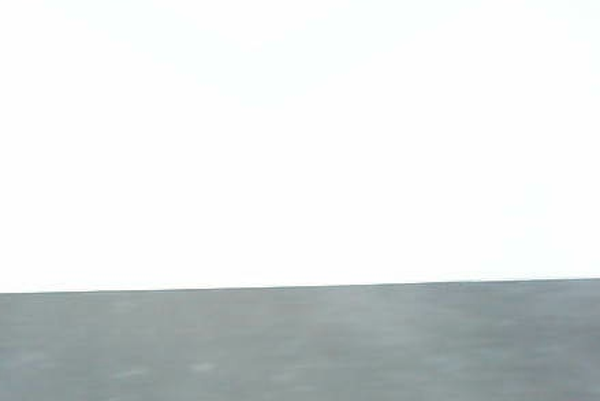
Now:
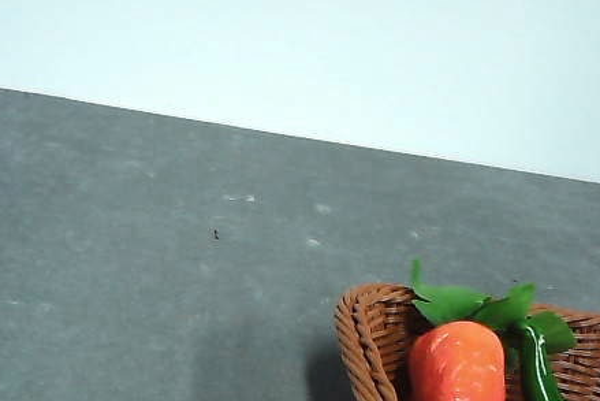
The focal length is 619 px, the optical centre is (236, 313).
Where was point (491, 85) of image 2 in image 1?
[327, 225]
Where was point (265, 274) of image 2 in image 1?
out of view
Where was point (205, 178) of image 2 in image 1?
[98, 358]
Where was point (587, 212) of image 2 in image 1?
[422, 318]
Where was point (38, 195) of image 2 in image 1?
out of view
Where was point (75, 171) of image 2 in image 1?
out of view
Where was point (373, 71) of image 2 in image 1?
[229, 230]
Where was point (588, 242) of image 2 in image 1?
[423, 351]
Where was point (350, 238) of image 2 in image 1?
[227, 395]
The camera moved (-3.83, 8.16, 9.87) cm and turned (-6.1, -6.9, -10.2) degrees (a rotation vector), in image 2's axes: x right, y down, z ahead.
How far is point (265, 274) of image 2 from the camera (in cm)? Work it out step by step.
Same point in image 1: out of view, so can't triangulate
Estimated depth ≈ 44.1 cm
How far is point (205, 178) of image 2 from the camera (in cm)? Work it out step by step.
Same point in image 1: (98, 358)
Lens distortion: small
Without the rotation = (98, 358) rotated by (6.1, 6.9, 10.2) degrees = (174, 274)
Parallax in y = 274 - 178 = 96 px
Pixels from centre = 274 - 313 = -39 px
Depth = (focal length * move down - pixels from centre * move ahead) / parallax = (619 * 8.16 - (-39) * 9.87) / 96 = (5051.04 - (-384.93)) / 96 = 5435.97 / 96 = 56.6 cm
